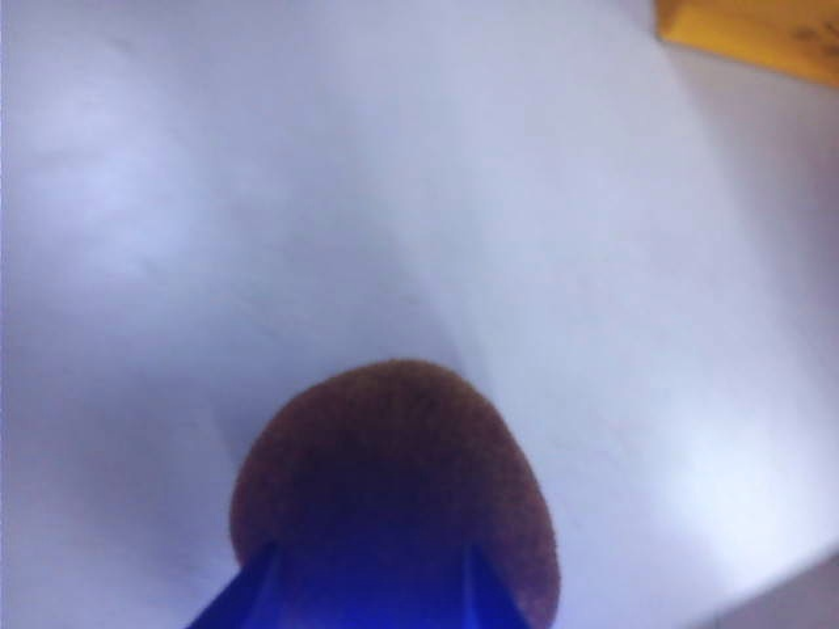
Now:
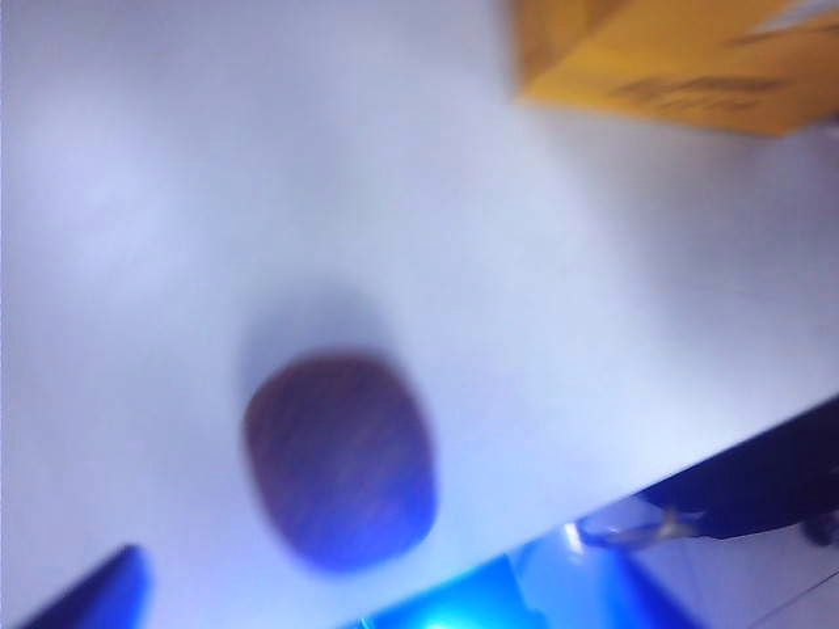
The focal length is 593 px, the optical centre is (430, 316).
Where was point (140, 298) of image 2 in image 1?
[75, 307]
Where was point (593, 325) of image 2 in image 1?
[724, 355]
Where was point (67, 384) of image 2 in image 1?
out of view
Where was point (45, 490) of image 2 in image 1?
out of view
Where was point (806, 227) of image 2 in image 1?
out of view
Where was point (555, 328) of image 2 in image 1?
[675, 358]
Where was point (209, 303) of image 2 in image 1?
[183, 316]
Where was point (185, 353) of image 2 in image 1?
[144, 393]
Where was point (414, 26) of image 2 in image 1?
out of view
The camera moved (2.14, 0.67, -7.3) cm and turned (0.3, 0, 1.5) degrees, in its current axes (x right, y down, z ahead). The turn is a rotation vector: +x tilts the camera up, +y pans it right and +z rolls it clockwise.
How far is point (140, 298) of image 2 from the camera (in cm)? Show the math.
Match in image 1: (75, 307)
Lens distortion: small
Corrected for the turn = (75, 307) rotated by (-0.3, 0, -1.5) degrees = (75, 319)
Disparity in x = 75 - 140 = -65 px
Pixels from centre = 75 - 430 = -355 px
Depth = (focal length · move right - pixels from centre · move ahead) / disparity = (593 · 2.14 - (-355) · (-7.3)) / (-65) = (1269.02 - 2591.5) / (-65) = -1322.48 / (-65) = 20.3 cm
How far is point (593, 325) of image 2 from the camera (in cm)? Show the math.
Match in image 1: (724, 355)
Lens distortion: small
Corrected for the turn = (724, 355) rotated by (-0.3, 0, -1.5) degrees = (725, 350)
Disparity in x = 725 - 593 = 132 px
Pixels from centre = 725 - 430 = 295 px
Depth = (focal length · move right - pixels from centre · move ahead) / disparity = (593 · 2.14 - 295 · (-7.3)) / 132 = (1269.02 - (-2153.5)) / 132 = 3422.52 / 132 = 25.9 cm
